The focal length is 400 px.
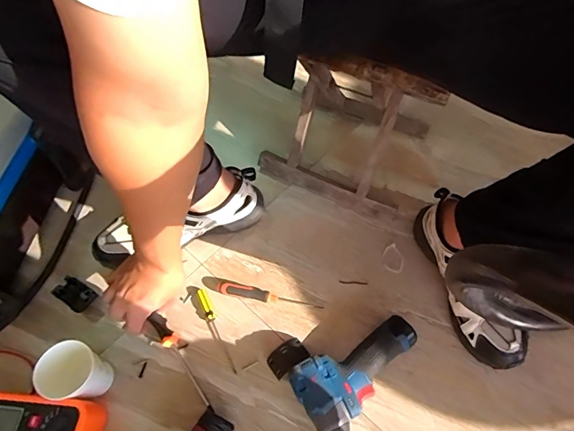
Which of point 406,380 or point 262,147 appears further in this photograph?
point 262,147

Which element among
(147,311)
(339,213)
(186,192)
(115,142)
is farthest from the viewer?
(339,213)

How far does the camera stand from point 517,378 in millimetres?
551

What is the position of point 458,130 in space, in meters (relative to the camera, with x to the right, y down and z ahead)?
(0.358, -0.174, 0.813)

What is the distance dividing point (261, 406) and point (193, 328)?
16.0cm

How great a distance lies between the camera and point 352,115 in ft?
2.78

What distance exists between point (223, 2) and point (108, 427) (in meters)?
0.56

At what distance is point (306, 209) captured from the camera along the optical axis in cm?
72.5

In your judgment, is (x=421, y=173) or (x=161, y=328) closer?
(x=161, y=328)

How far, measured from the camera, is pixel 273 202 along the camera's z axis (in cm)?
73.7

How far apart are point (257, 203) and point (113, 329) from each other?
0.993 ft

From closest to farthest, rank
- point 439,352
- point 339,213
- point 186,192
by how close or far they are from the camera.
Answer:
point 186,192
point 439,352
point 339,213

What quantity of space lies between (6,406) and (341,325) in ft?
1.51

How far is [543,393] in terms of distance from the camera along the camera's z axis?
53.6 centimetres

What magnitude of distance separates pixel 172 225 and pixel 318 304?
0.947ft

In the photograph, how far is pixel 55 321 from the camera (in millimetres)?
675

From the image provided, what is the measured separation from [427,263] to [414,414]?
0.792 feet

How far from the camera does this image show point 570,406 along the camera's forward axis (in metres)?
0.52

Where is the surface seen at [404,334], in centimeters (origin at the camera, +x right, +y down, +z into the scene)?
(16.9, 17.0, 54.4)

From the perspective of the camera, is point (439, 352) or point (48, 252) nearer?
point (439, 352)

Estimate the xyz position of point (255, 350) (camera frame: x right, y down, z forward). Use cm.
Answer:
(-4.7, 20.7, 59.6)

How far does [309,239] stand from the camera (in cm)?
69.6

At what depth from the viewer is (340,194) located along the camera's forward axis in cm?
72.6
